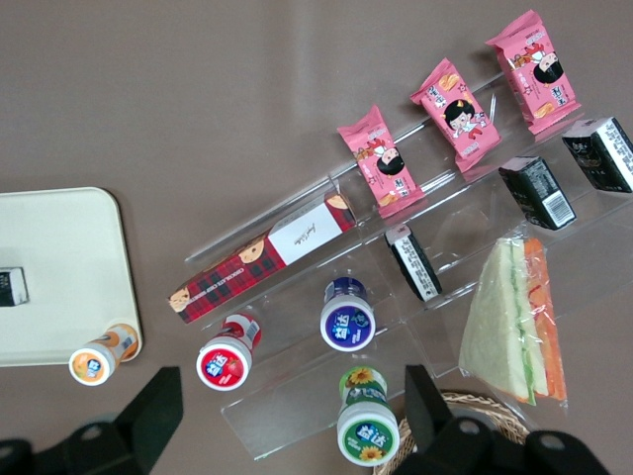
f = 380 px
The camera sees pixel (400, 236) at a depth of 0.392 metres.
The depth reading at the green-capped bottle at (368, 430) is 0.333 metres.
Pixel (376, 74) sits 0.486 metres from the camera.
